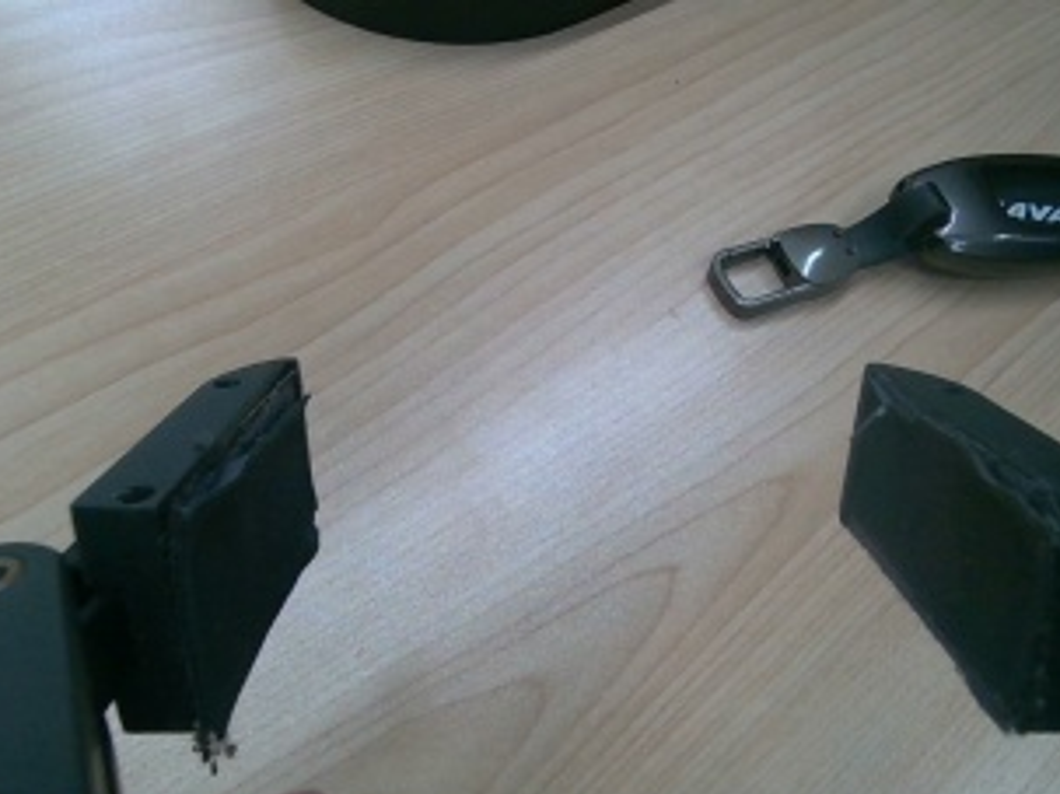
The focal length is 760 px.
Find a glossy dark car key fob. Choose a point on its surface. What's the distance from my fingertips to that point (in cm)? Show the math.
Where the fingertips would meet: pixel (565, 387), depth: about 10.8 cm
Glossy dark car key fob: pixel (998, 215), depth: about 21.5 cm
Forward = object depth - fingertip depth = 21.5 - 10.8 = 10.7 cm
Right of the fingertips: about 12.8 cm
Down from the fingertips: about -5.4 cm
Straight-line distance = sqrt(forward^2 + right^2 + down^2) = sqrt(10.7^2 + 12.8^2 + (-5.4)^2) = 17.5 cm
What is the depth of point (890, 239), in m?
0.216
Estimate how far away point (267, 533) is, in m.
0.093
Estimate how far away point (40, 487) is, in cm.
16.7
